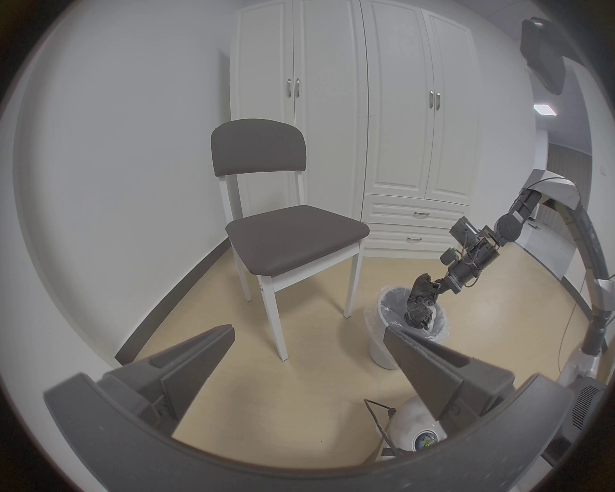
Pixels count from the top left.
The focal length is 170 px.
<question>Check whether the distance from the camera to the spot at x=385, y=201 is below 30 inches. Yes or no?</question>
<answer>no</answer>
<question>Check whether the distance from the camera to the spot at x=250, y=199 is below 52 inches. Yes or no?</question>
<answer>yes</answer>
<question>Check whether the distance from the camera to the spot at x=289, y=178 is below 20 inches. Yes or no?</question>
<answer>no</answer>
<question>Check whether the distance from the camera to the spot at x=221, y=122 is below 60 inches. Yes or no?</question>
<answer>yes</answer>
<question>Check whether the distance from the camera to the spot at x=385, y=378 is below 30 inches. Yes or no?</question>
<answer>yes</answer>
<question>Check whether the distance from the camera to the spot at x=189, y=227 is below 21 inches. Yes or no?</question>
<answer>no</answer>
